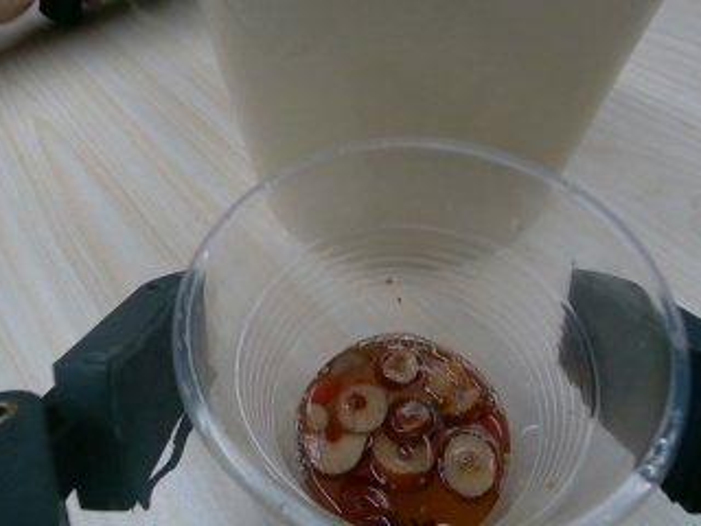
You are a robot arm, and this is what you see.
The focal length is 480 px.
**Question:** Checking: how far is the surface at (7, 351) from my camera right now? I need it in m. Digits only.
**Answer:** 0.173

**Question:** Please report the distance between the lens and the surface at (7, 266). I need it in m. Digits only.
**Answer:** 0.196

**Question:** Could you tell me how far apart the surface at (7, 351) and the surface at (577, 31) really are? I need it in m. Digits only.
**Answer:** 0.212

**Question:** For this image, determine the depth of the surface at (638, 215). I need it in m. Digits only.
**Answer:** 0.197

